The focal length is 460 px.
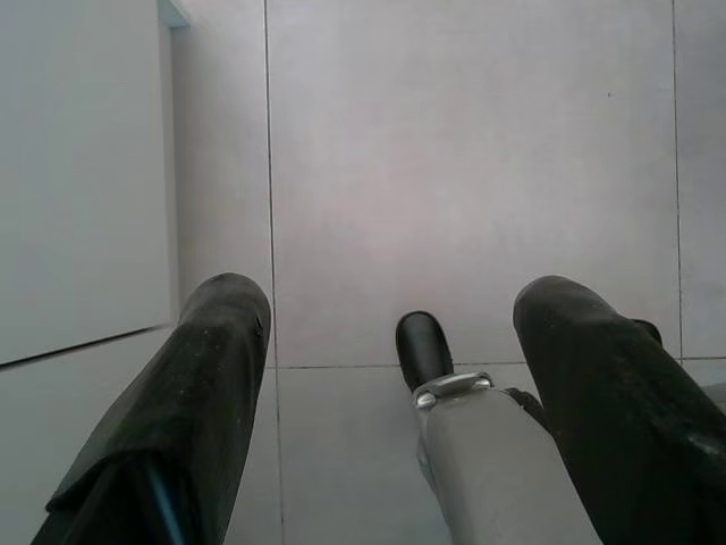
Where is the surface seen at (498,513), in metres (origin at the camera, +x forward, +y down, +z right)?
(0.163, 0.086, 0.047)

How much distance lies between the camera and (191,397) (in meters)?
0.061

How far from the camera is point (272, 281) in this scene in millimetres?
660

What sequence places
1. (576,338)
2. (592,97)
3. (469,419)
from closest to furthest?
(576,338) → (469,419) → (592,97)

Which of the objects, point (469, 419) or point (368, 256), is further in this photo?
point (368, 256)

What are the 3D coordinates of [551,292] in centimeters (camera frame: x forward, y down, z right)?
(9.2, 0.4, 3.7)

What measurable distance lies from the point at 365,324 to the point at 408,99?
1.053 ft

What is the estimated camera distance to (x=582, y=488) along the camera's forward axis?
3.27 inches

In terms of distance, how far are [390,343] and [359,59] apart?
40.4cm

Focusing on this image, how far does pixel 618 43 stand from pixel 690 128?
15.5cm

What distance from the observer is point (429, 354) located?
605 mm

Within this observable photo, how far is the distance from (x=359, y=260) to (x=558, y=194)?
29.2cm

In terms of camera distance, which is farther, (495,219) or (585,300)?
(495,219)

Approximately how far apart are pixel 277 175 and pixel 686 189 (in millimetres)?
573

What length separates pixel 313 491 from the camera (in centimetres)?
64.7

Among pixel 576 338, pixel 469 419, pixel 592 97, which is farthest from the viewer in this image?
pixel 592 97

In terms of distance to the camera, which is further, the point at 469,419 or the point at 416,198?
the point at 416,198

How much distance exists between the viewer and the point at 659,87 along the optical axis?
2.095ft

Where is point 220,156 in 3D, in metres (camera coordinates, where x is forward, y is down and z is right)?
(0.654, -0.163, -0.207)

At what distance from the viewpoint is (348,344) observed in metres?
0.651

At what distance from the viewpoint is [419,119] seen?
647 mm

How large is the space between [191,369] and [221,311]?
1.7cm

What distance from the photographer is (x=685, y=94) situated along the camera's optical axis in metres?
0.639
